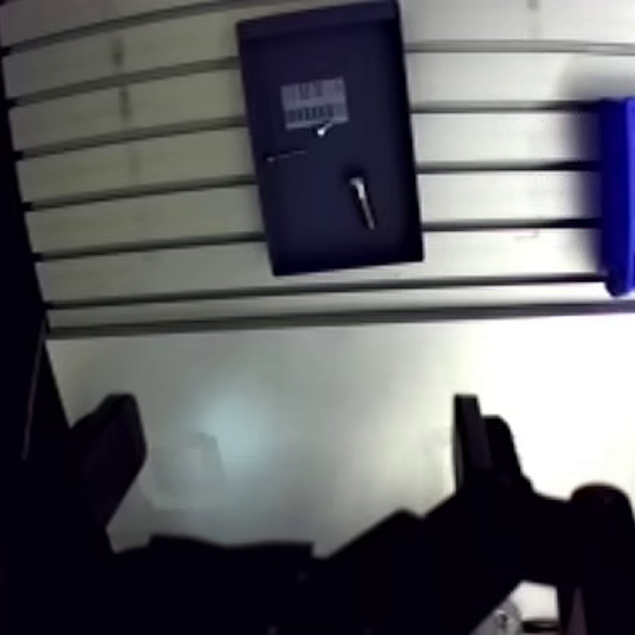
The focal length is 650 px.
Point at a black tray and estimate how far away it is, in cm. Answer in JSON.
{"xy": [323, 56], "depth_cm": 47.4}
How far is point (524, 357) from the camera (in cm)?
57.2
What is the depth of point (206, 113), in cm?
49.4
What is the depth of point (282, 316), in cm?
56.9
